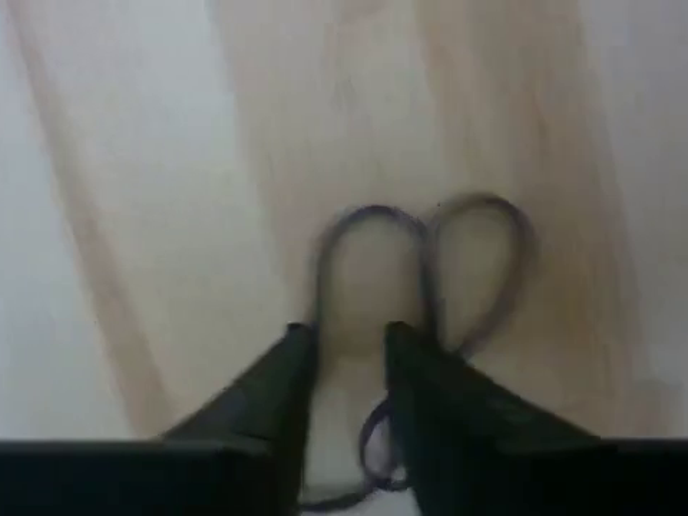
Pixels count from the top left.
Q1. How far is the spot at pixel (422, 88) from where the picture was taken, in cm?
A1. 9.8 cm

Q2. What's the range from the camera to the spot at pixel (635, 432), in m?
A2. 0.107 m

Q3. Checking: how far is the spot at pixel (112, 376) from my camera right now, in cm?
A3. 10.3 cm

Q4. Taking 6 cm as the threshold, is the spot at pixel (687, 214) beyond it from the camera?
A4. yes

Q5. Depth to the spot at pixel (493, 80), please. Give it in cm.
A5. 9.8 cm

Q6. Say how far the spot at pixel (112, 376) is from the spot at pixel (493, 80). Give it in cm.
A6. 10.6 cm

